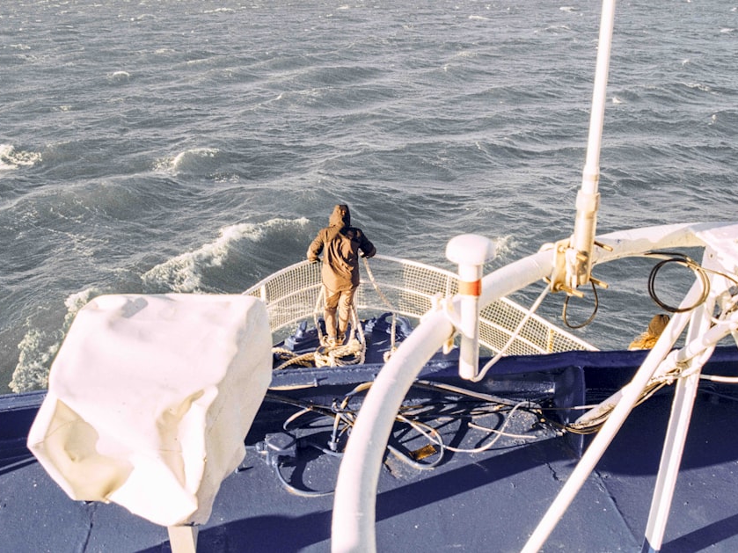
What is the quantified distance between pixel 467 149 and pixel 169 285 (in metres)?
14.4

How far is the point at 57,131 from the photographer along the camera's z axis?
104ft

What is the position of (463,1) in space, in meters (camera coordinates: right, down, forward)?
(8.95, -26.24, 74.11)

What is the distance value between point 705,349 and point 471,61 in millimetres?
43081

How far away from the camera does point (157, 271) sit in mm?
20766

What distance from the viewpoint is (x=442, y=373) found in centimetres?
618

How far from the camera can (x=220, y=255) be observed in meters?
21.5

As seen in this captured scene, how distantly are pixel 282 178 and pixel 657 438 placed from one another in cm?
2194

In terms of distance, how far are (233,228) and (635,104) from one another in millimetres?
21724

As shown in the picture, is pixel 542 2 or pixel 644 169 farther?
pixel 542 2

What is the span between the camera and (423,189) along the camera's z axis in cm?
2655

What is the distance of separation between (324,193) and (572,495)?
22.1 meters

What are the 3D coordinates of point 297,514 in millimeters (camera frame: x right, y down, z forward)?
(-512, 1710, 5536)

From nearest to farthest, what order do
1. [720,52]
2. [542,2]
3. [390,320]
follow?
[390,320] < [720,52] < [542,2]

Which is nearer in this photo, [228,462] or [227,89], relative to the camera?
[228,462]

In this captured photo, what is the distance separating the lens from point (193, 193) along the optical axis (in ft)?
85.8

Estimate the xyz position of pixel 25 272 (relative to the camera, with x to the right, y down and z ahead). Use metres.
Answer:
(-9.48, -0.12, 21.03)

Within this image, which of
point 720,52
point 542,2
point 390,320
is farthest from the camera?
point 542,2

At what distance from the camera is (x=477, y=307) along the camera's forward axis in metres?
3.33

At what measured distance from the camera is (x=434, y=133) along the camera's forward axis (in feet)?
105

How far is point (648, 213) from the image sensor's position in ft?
79.7

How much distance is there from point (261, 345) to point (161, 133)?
30.0 meters

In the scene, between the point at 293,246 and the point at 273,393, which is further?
the point at 293,246
